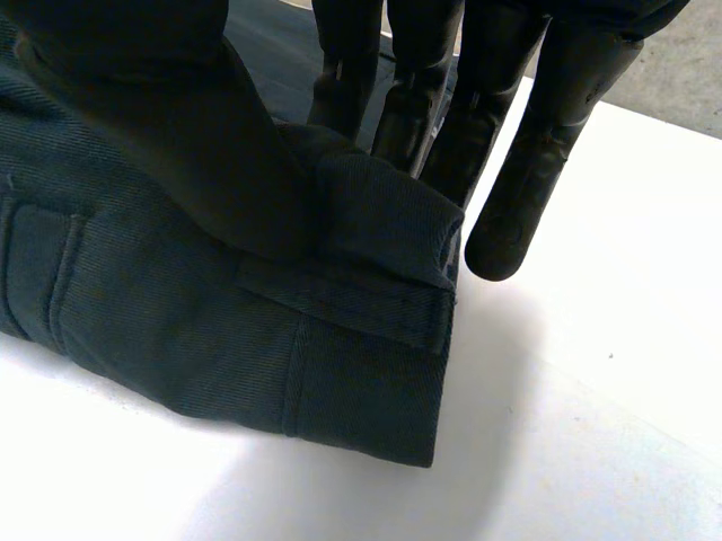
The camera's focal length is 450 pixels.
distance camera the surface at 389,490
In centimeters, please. 11.2
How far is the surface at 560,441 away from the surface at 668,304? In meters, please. 0.110
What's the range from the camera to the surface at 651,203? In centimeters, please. 29.5
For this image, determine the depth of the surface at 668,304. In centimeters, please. 19.8
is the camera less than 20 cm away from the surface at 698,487 yep
